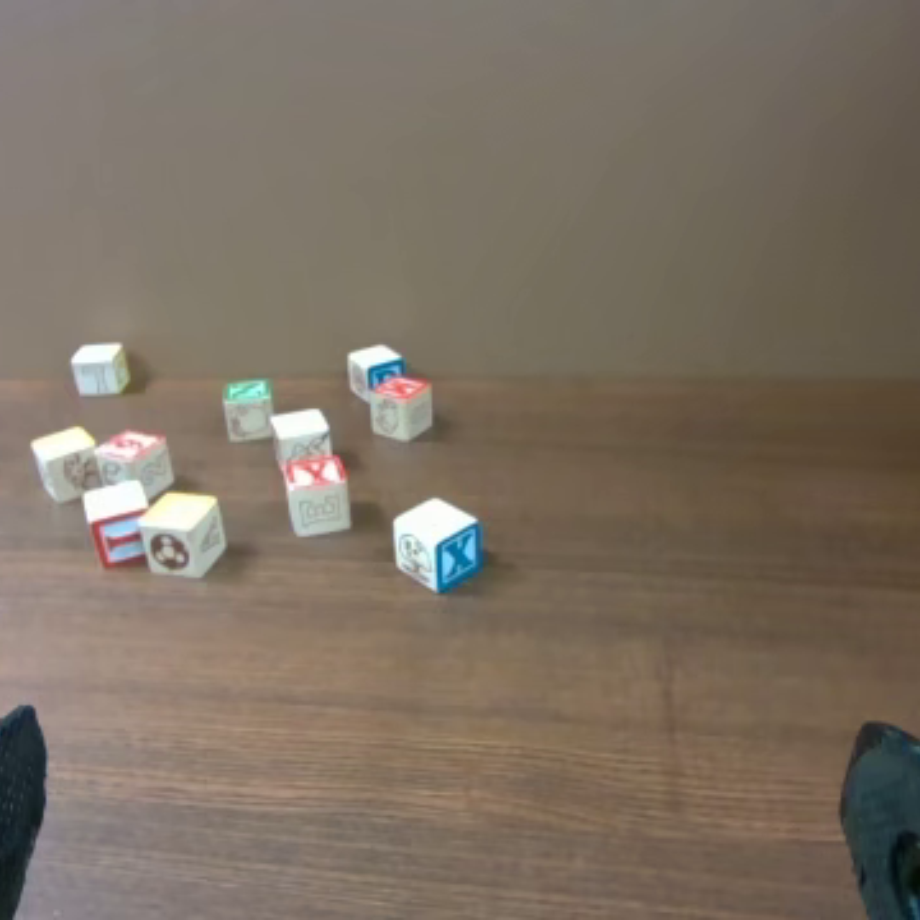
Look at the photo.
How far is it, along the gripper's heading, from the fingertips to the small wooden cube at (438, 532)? 27.3 cm
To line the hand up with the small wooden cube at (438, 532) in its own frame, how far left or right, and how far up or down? left: 0.5 cm / down: 12.5 cm
